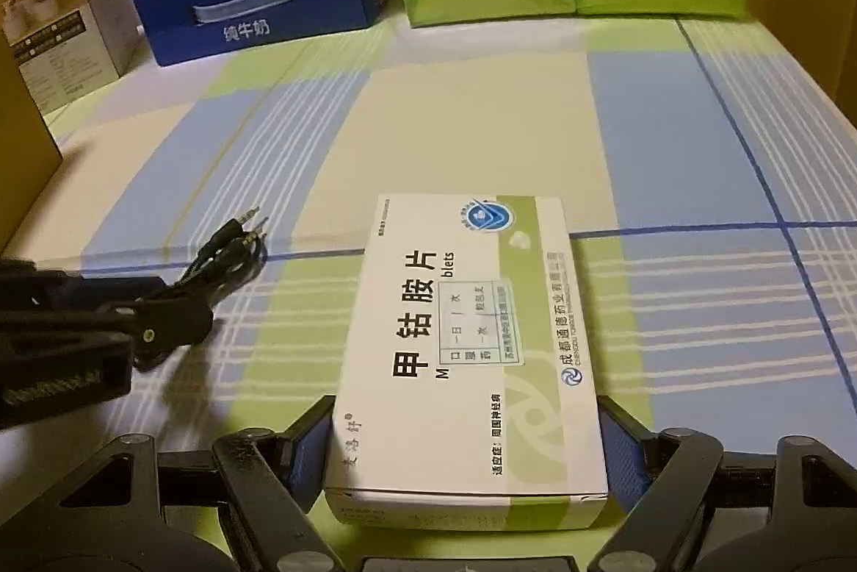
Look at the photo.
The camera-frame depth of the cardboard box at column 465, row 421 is 12.7 centimeters.
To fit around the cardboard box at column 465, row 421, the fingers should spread 6.4 centimeters.
